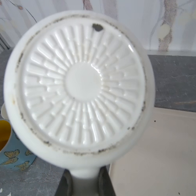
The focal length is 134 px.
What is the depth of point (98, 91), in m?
0.077
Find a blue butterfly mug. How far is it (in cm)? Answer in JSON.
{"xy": [12, 156], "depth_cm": 28.8}
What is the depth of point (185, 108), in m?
0.335
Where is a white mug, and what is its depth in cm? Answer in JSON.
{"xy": [80, 88], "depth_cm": 7.6}
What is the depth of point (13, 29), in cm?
67.7
